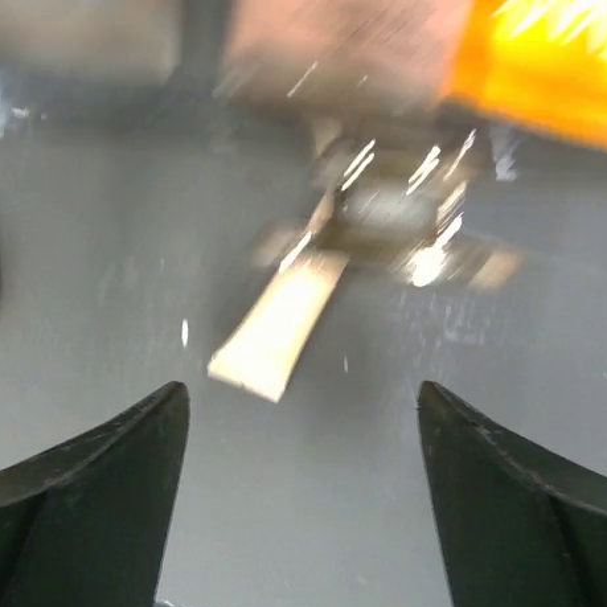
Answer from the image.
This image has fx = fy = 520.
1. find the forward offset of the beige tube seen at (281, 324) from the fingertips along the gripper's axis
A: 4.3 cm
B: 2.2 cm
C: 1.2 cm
A
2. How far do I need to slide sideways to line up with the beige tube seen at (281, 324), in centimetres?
Left by 0.9 cm
